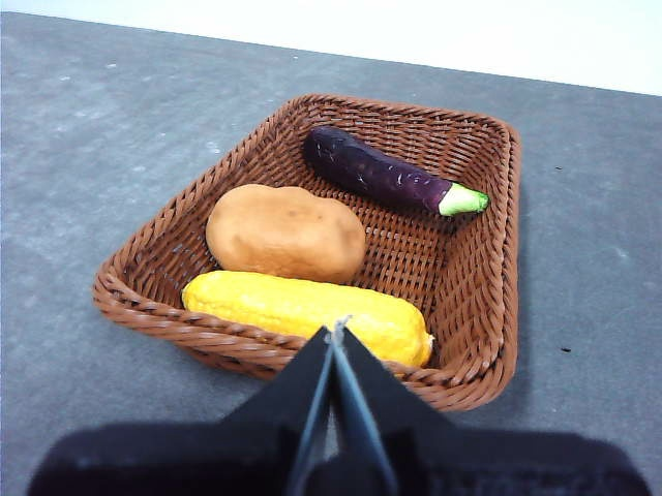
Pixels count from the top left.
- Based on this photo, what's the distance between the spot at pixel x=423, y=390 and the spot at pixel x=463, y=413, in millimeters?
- 81 mm
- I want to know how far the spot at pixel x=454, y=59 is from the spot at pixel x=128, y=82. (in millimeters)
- 451 mm
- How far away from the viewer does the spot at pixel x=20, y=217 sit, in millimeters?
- 353 mm
